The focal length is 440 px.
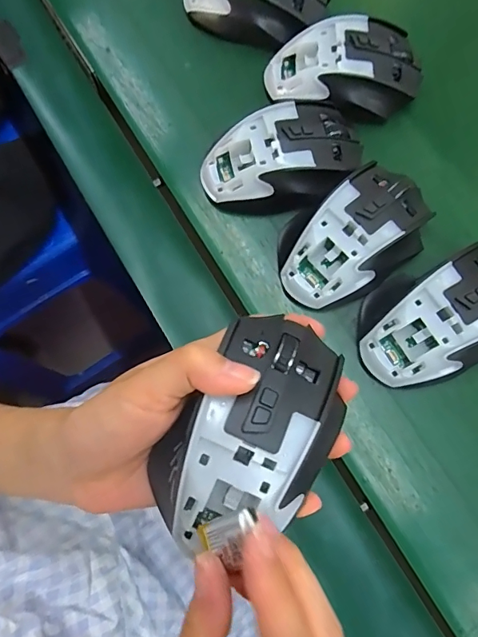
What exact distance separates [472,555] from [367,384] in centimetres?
12.1

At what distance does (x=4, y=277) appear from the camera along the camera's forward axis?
535 millimetres

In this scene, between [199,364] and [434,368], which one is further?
[434,368]

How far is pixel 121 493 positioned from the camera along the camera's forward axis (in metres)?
0.210

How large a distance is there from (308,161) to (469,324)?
150 mm

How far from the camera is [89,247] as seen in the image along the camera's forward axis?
59.2 centimetres

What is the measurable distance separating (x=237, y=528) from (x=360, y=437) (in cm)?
14.2

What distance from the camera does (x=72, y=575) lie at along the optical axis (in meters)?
0.287

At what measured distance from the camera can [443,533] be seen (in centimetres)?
28.3

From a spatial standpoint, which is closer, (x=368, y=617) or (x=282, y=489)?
(x=282, y=489)

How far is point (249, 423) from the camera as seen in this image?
18.5 centimetres

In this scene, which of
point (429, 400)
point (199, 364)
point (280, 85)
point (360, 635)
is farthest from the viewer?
point (280, 85)

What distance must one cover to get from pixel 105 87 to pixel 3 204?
0.220 metres

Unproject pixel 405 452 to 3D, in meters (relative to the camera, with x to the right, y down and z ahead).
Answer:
(0.108, 0.087, 0.289)

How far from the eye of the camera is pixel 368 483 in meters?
0.286

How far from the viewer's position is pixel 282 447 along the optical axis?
189 millimetres

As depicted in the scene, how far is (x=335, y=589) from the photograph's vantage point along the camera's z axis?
0.886 feet

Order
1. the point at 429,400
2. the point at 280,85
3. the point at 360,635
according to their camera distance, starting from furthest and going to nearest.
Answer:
1. the point at 280,85
2. the point at 429,400
3. the point at 360,635

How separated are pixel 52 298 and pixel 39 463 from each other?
17.73 inches

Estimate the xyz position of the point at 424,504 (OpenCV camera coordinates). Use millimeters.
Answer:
(118, 118, 284)

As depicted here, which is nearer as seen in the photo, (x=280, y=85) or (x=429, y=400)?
(x=429, y=400)

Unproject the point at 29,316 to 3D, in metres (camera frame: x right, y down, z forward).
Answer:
(-0.292, -0.002, 0.624)

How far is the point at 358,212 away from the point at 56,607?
312 millimetres
